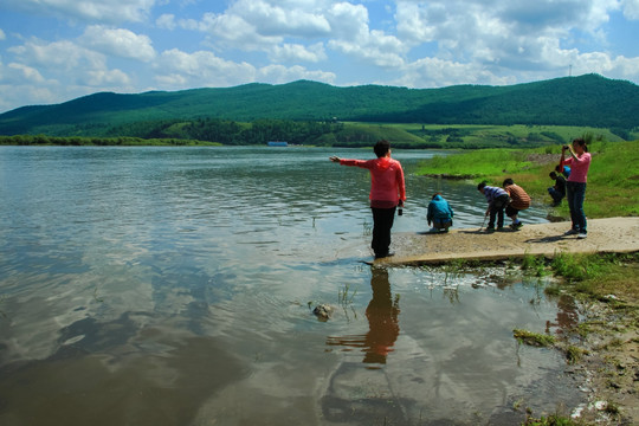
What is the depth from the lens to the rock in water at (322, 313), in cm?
760.9
